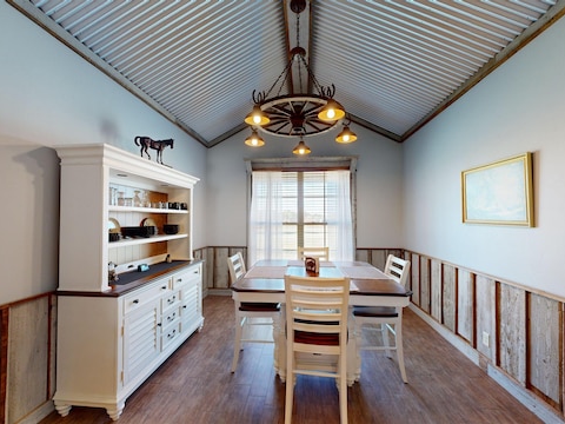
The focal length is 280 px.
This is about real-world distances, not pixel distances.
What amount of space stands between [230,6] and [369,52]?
4.82 feet

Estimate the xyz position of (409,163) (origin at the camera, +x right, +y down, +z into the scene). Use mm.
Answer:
(2049, -791, 4601)

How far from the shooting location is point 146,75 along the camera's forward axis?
2.95 m

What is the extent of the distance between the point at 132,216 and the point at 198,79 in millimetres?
1741

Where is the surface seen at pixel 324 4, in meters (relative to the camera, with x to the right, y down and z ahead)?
(0.38, -1.88, 2.56)

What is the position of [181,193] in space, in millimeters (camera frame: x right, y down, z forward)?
(-1305, -235, 3650)

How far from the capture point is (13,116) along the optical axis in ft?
5.94

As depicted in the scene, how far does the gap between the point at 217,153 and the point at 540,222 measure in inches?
177

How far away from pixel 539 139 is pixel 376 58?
5.65 ft

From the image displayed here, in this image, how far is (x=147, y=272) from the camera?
9.04ft

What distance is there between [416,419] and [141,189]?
3.27m

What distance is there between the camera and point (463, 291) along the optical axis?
2.99 m

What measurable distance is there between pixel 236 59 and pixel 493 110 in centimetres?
265

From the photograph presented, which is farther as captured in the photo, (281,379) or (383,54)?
(383,54)

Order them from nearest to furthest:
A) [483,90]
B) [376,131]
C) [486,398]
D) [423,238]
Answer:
[486,398], [483,90], [423,238], [376,131]

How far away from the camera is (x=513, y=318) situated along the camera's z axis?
89.6 inches

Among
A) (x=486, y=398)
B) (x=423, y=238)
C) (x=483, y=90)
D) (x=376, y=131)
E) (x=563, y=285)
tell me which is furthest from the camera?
(x=376, y=131)

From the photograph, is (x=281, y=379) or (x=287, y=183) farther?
(x=287, y=183)

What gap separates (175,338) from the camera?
291 centimetres

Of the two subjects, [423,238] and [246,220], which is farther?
[246,220]

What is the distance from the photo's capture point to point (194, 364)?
2737mm

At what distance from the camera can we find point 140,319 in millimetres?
2316

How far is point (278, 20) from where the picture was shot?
288 centimetres
